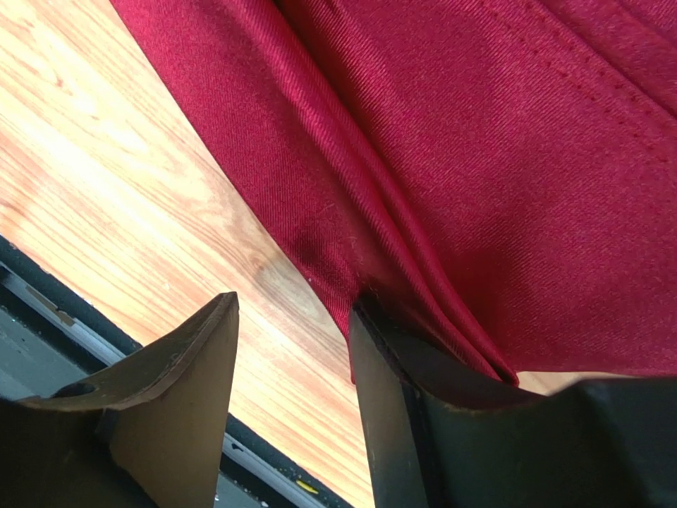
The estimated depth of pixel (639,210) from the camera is 122 millimetres.
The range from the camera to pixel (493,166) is 122 millimetres.
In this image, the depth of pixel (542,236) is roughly 129 millimetres.
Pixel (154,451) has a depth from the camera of 64 millimetres.
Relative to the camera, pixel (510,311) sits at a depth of 139 millimetres.
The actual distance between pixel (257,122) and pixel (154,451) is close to 93 millimetres.
